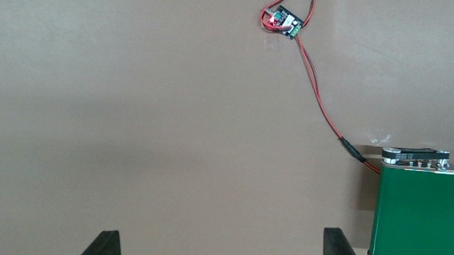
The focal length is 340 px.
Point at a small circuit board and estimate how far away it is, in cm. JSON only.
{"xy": [281, 19], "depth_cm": 55.4}
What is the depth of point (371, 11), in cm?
56.8
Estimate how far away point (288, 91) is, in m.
0.582
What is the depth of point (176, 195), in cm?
60.1
